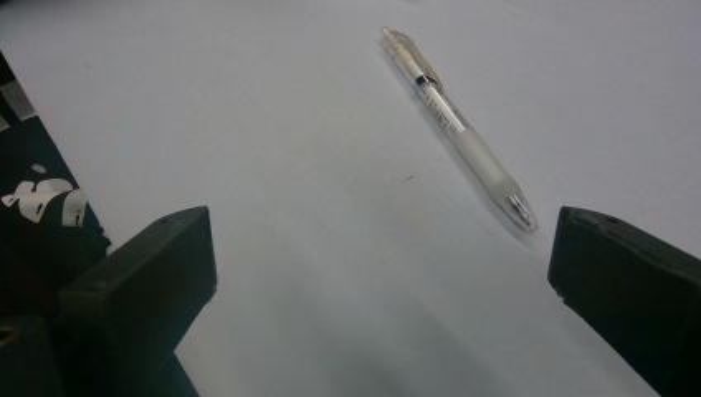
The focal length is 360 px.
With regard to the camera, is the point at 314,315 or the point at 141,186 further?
the point at 141,186

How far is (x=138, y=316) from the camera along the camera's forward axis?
2.52 inches

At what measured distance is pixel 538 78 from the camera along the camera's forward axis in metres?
0.199

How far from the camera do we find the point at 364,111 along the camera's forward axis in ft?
0.641

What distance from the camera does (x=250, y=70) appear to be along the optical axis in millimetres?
220

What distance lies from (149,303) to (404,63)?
0.614 ft

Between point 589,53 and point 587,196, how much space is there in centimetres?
10.1

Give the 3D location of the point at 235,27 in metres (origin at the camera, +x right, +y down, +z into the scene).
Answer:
(-0.079, -0.117, 0.246)

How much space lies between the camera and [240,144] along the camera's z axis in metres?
0.189

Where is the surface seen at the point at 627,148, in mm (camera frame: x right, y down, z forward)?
(133, -24, 171)

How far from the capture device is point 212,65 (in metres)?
0.225

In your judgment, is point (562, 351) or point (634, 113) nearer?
point (562, 351)

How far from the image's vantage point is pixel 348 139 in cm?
18.6

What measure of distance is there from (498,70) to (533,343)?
14.8 centimetres

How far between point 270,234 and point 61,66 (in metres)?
0.200

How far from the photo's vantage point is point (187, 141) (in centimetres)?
19.3

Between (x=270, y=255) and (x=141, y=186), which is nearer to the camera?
(x=270, y=255)
